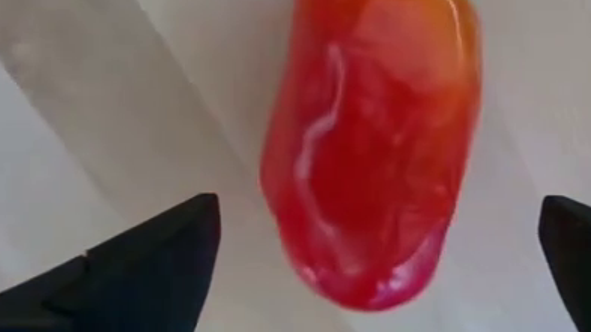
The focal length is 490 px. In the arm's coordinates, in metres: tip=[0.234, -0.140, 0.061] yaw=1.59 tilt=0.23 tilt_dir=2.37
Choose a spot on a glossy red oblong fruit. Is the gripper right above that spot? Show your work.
Glossy red oblong fruit: at (376, 105)
Where the gripper would land: (365, 188)
Error right in the image ≈ 0.002 m
Error up in the image ≈ 0.022 m
Image right, in the arm's axes = (cos(yaw), sin(yaw)) = (cos(1.59), sin(1.59)) = (-0.019, 1.000)
Image up, in the arm's axes = (-sin(yaw), cos(yaw)) = (-1.000, -0.019)
Move = error right × image right + error up × image up = 0.002 × (-0.019, 1.000) + 0.022 × (-1.000, -0.019) = (-0.022, 0.002) m
Goal = tip + move = (0.234, -0.140) + (-0.022, 0.002) = (0.212, -0.138) m
Distance to move = √((-0.022)² + 0.002²) = 0.022 m
Lined up (within 0.02 m)? 0.022 ≥ 0.02, so no
